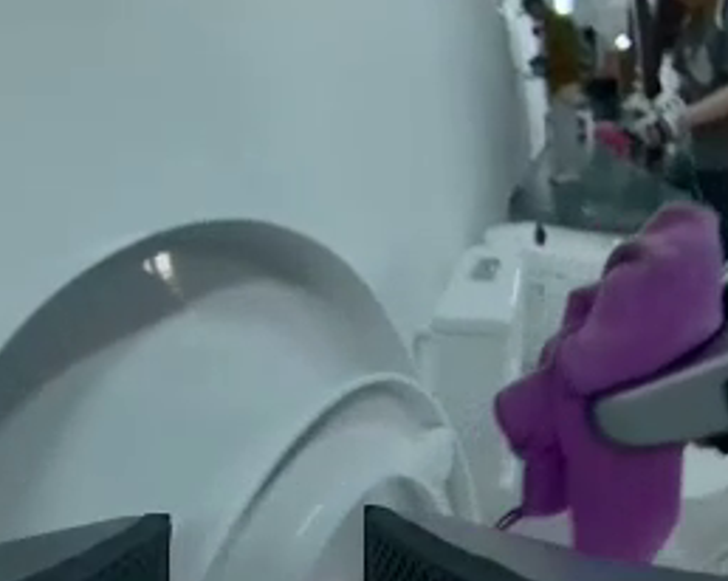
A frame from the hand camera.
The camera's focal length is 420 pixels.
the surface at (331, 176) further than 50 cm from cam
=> yep
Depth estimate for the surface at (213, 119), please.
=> roughly 57.1 cm
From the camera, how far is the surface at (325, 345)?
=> roughly 30.1 cm
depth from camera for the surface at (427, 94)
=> roughly 132.2 cm
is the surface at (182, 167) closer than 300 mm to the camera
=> nope
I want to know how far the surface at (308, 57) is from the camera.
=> roughly 78.0 cm
